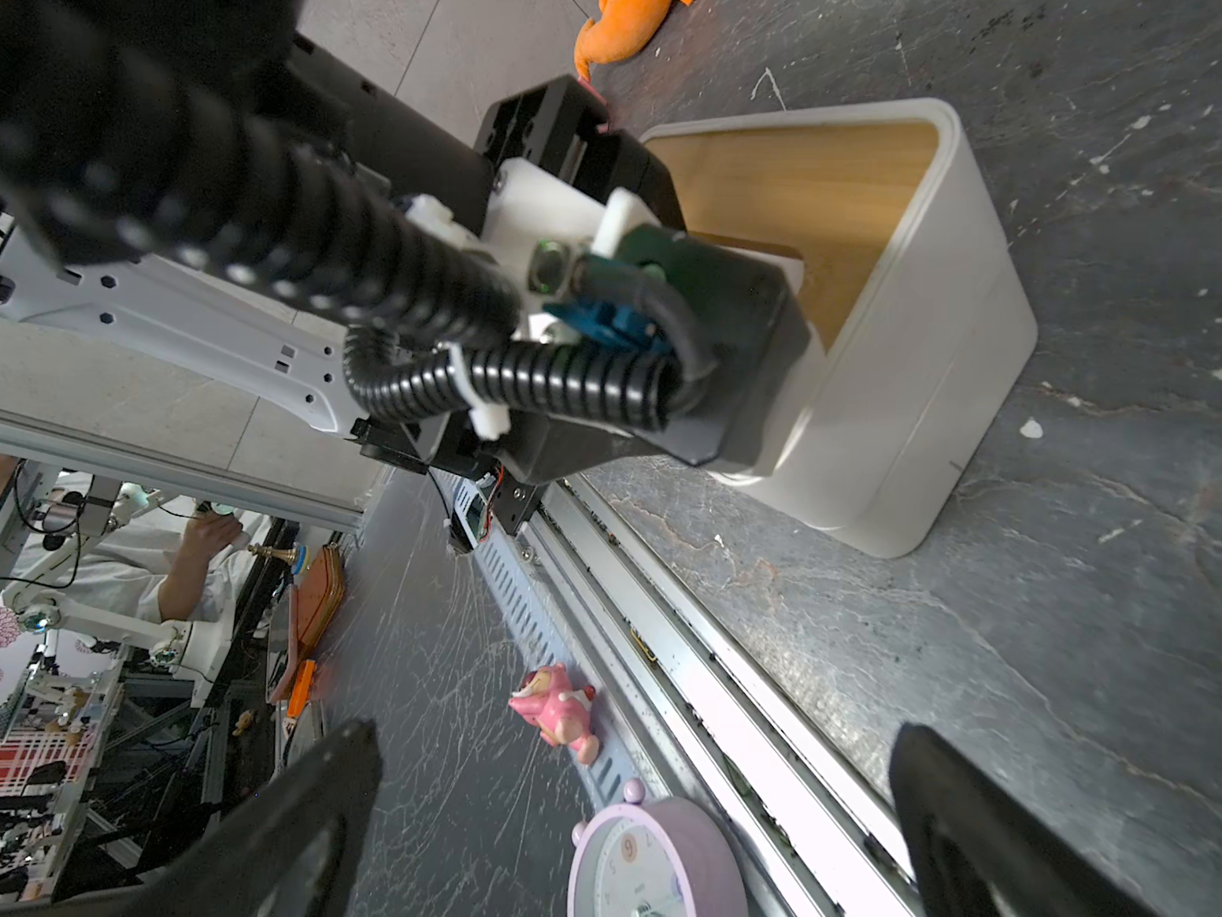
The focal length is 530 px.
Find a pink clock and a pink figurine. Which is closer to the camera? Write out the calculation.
Pink clock: pixel (656, 866), depth ≈ 24.0 cm
Pink figurine: pixel (551, 705), depth ≈ 31.7 cm
Comparison: 24.0 < 31.7
Closer to the camera: pink clock
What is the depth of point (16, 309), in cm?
27.2
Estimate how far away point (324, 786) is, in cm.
7.9
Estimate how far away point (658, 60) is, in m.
0.549
